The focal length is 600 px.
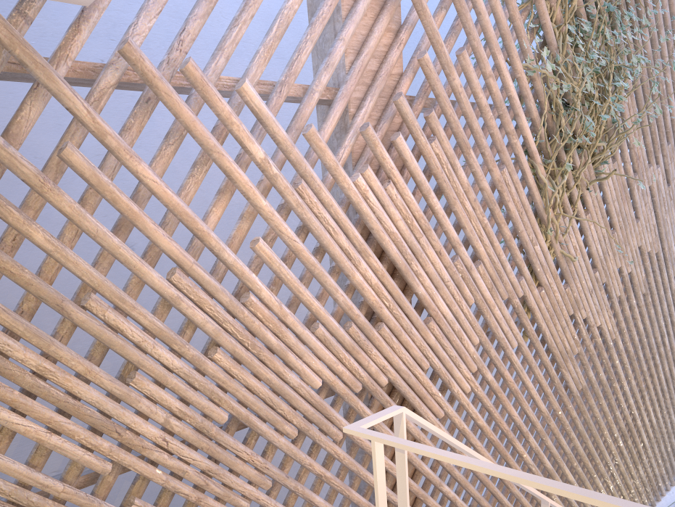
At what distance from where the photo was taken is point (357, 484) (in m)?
1.83

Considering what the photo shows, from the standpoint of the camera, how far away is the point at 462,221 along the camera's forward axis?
2.16 m

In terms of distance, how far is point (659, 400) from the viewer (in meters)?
3.97

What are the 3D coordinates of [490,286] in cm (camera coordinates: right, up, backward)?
(56, -12, -230)

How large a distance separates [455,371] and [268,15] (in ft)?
7.03

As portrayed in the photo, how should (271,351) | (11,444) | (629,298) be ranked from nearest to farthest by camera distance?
(271,351)
(11,444)
(629,298)

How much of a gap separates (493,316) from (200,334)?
5.07 feet

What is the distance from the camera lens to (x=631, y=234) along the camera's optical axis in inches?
129

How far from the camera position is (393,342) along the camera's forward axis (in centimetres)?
188

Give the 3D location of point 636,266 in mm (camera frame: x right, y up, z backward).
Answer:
(1576, -74, -3374)

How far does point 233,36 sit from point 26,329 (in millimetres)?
810

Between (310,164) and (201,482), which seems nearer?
(201,482)

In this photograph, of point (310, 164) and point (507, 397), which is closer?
point (310, 164)

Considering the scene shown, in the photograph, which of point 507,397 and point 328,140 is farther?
point 507,397

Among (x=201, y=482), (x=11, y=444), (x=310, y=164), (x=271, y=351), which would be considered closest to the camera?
(x=201, y=482)

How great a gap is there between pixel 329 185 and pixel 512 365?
3.89 ft

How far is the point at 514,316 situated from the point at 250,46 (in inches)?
73.1

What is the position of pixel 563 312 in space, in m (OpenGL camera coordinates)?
(1.01, -0.25, -2.76)

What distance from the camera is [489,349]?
2308mm

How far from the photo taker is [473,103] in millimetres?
2381

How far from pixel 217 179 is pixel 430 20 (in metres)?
1.54

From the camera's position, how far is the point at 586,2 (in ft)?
9.01

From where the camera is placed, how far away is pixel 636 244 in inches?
131
